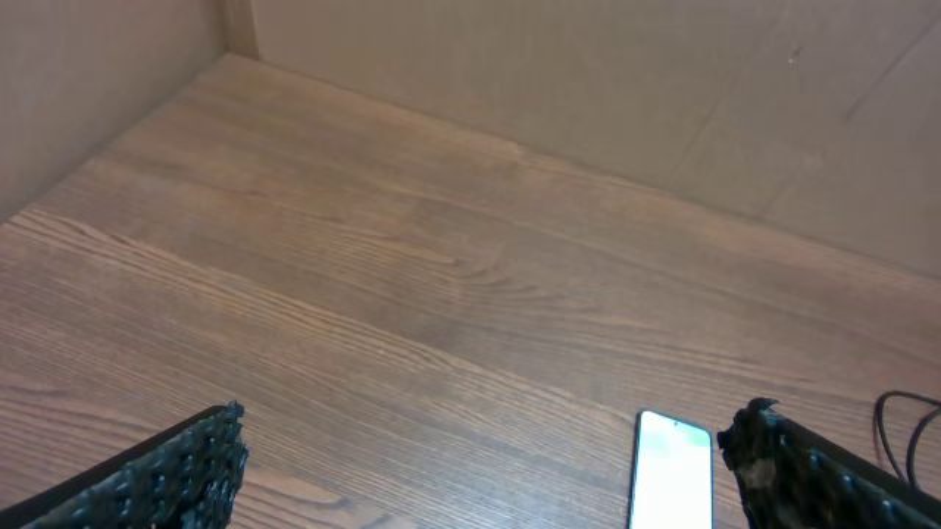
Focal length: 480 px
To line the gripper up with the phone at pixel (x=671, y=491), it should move 7.4 inches to the right and 12.5 inches down.
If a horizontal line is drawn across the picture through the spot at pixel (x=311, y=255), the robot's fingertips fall below it.
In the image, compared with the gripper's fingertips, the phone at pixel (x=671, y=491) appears lower.
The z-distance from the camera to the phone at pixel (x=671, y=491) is 17.6 inches.
